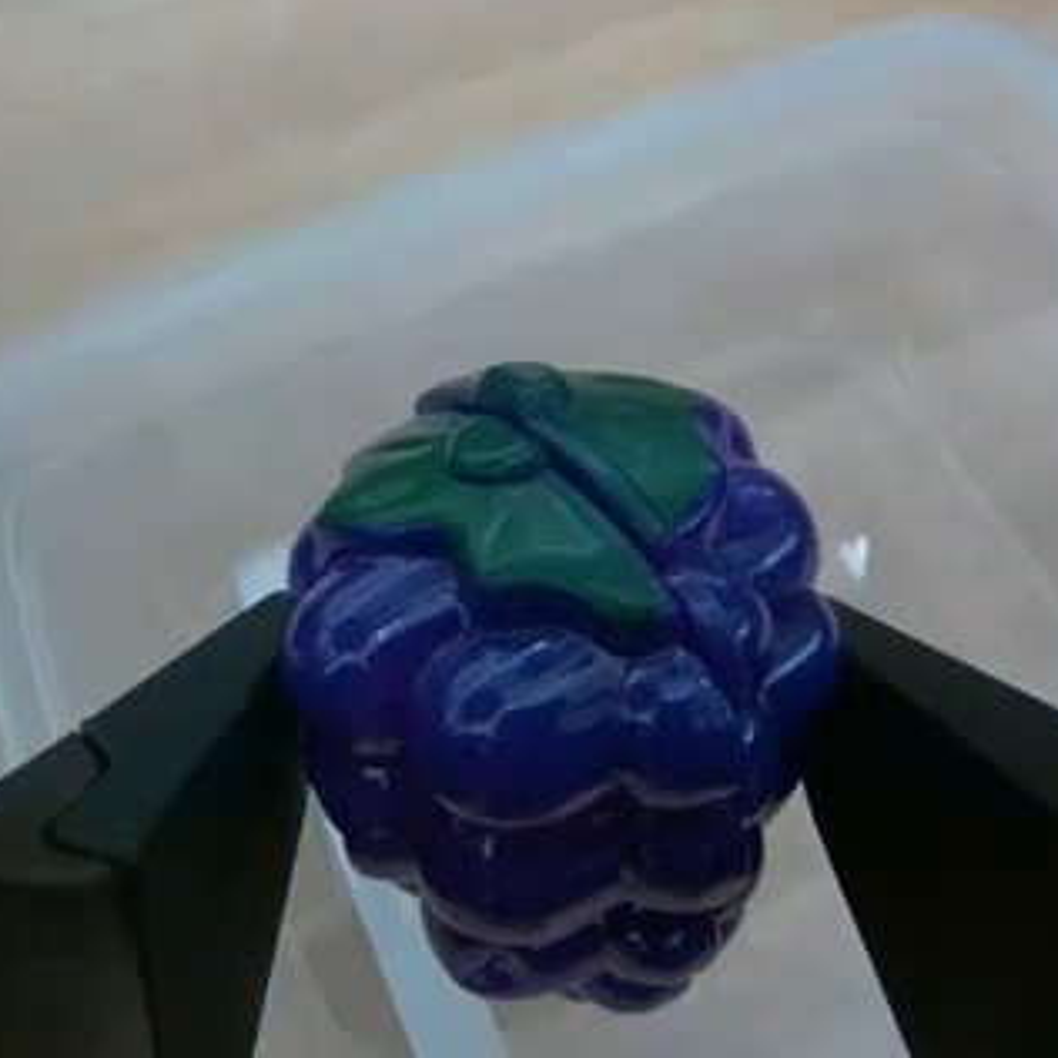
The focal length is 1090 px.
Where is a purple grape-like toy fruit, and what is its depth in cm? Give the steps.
Location: (567, 634)
Opposite edges: (285, 657), (811, 712)
Span in pixels = √((811 − 285)² + (712 − 657)²) = 529 px
Actual span ≈ 4.1 cm
Depth = focal length × actual span / span in pixels = 1090 × 4.1 / 529 = 8.4 cm
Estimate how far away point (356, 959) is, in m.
0.153
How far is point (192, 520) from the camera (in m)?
0.180
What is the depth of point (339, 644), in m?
0.081
